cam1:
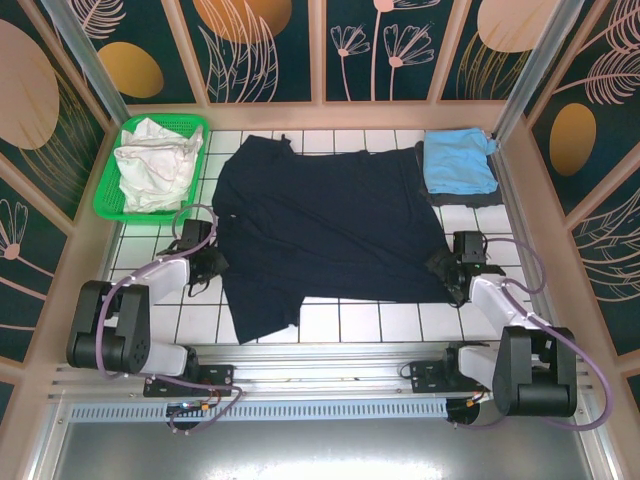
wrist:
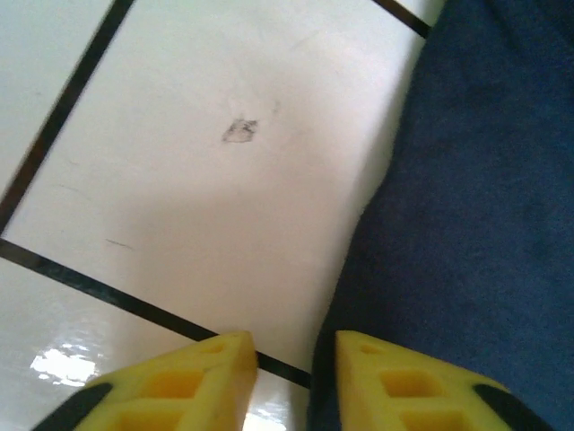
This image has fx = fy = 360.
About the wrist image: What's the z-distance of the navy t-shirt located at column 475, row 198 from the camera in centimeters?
9.9 centimetres
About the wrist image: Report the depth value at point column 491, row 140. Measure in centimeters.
9.9 centimetres
